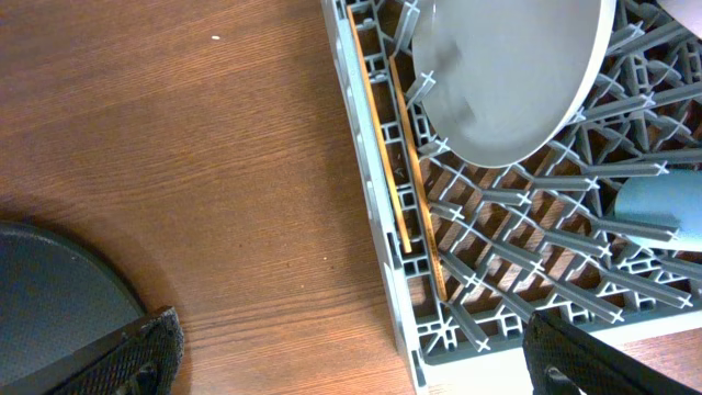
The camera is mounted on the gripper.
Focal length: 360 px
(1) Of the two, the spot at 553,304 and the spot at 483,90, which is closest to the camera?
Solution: spot at 483,90
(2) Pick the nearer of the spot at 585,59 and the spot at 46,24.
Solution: spot at 585,59
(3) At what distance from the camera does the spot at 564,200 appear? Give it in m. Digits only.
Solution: 0.349
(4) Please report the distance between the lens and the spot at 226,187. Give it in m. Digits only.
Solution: 0.377
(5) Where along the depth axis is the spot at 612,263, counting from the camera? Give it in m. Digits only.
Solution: 0.352
